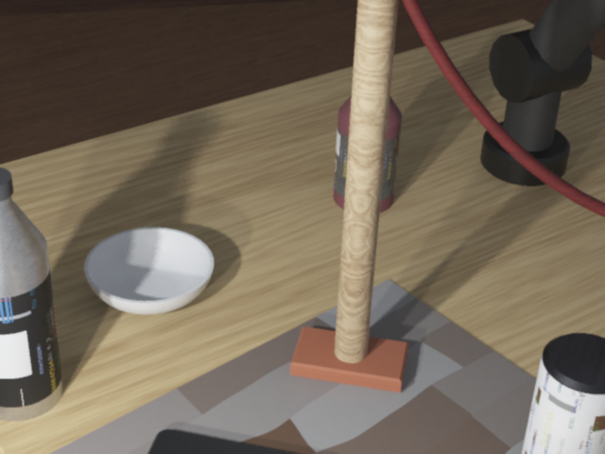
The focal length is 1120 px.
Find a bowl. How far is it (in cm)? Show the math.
Position in the image: (148, 270)
Edges: (85, 270), (212, 270)
Size in the image = 212 - 85 = 127 px
True size ≈ 11.6 cm
Depth = focal length × true size / size in the image = 1120 × 11.6 / 127 = 102.3 cm
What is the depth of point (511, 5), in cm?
324.3
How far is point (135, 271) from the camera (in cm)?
107.2
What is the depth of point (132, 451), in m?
0.881
